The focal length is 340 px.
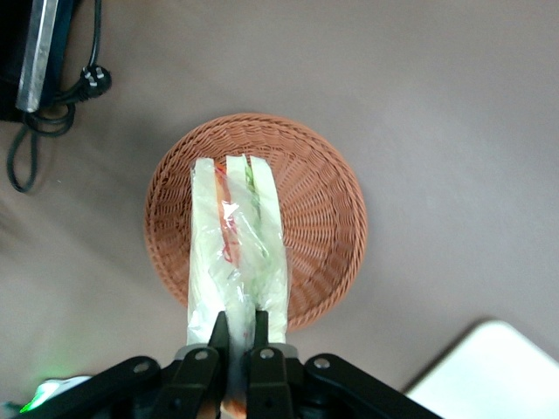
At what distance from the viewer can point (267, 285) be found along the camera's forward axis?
0.157 metres

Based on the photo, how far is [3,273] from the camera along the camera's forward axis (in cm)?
55.2

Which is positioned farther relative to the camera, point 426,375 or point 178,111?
point 426,375

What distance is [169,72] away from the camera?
0.467 meters

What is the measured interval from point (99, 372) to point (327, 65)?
0.607m

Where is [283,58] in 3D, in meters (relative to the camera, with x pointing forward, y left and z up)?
(0.450, -0.002, 0.208)

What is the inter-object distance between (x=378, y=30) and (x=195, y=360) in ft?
1.495

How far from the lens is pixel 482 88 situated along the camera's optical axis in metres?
0.433

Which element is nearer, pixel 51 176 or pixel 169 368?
pixel 169 368

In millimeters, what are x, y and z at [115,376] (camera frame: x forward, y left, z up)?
(102, 50, -49)

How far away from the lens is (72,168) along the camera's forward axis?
507 mm

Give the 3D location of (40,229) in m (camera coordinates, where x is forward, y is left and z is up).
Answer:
(0.531, 0.381, -0.024)

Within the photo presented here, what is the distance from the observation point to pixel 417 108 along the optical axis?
445mm

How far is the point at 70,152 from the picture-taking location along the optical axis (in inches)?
19.78

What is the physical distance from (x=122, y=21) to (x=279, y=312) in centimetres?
48.4

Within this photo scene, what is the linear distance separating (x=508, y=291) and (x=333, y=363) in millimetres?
481

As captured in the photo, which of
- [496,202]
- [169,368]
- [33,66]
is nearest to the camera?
[169,368]

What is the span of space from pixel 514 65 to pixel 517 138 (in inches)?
3.61

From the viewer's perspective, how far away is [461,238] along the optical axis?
470mm

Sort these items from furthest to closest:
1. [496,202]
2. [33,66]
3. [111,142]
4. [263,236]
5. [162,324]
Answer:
1. [162,324]
2. [111,142]
3. [496,202]
4. [33,66]
5. [263,236]

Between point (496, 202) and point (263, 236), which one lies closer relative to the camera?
point (263, 236)

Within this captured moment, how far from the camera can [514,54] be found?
0.424 meters

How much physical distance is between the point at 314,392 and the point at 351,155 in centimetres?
39.3
